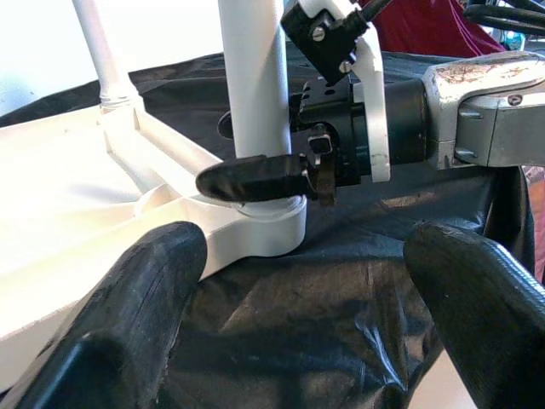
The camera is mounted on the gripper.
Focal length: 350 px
Does the point at <115, 56> appear closer to the camera than the point at <222, 309> in this picture? No
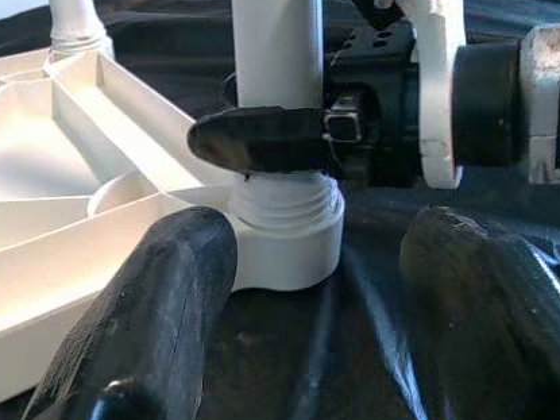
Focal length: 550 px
Does the point at <478, 164> appear closer to the camera than the point at <15, 12> in this picture? Yes
